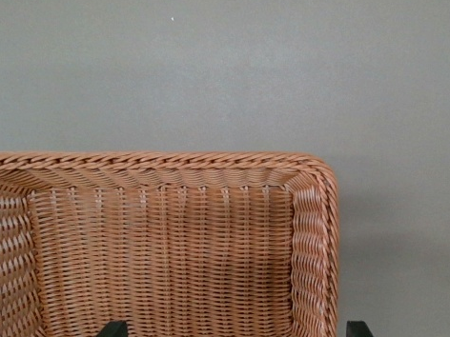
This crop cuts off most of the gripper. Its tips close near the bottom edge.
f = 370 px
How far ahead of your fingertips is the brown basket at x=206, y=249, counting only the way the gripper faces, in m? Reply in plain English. The approach-axis offset between the TCP and the brown basket at x=206, y=249 is 0.230m.
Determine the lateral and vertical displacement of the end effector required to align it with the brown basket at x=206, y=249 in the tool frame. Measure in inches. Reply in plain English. The in-plane displacement from the gripper axis to the brown basket at x=206, y=249 amounts to 1.9in to the left and 0.9in down.
